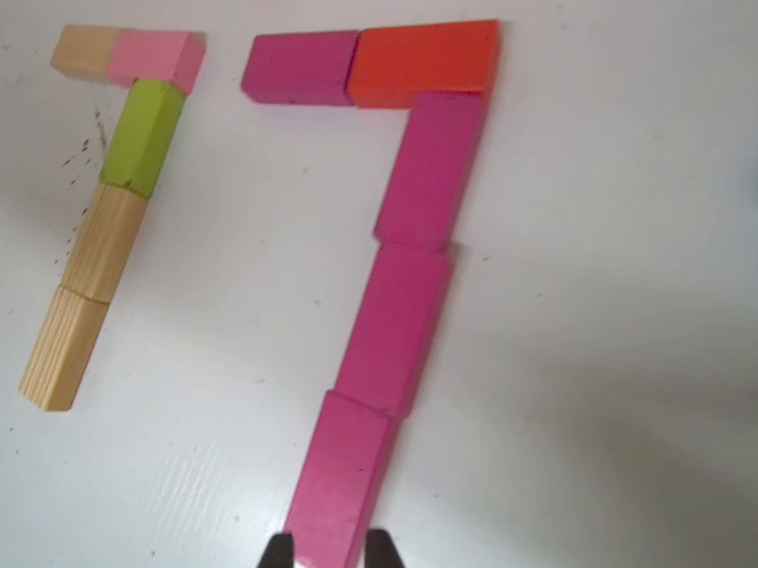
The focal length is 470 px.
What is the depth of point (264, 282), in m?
0.22
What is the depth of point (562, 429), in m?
0.16
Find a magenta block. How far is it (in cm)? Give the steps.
Position in the image: (342, 480)
Opposite edges: (300, 477), (375, 501)
Size in the image = √((375 − 300)² + (501 − 477)²) = 79 px
Physical size ≈ 3.0 cm
Depth = focal length × physical size / size in the image = 470 × 3.0 / 79 = 17.8 cm
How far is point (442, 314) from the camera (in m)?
0.19
